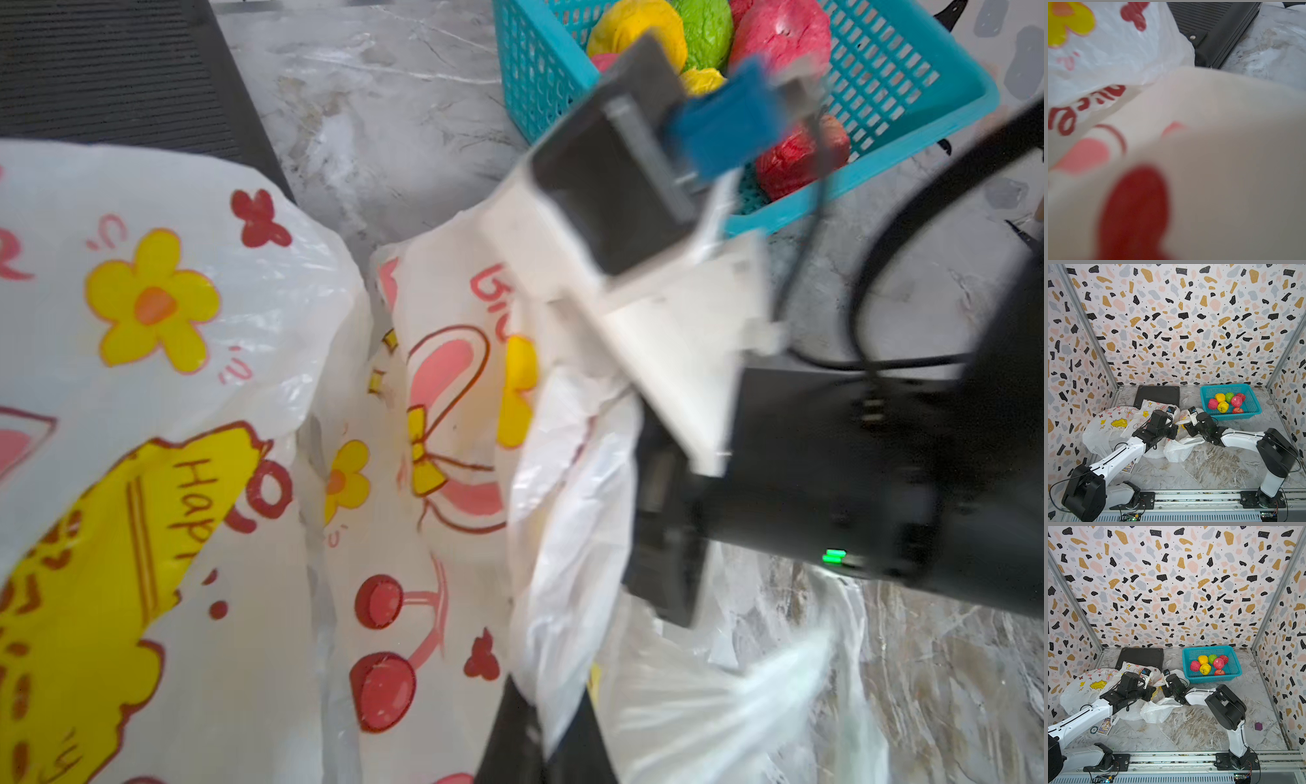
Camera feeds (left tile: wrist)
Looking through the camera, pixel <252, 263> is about 13.4cm away.
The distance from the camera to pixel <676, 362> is 10.2cm.
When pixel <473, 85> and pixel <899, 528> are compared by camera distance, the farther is pixel <473, 85>.
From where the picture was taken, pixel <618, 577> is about 8.7cm away.
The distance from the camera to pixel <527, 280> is 9.1cm.
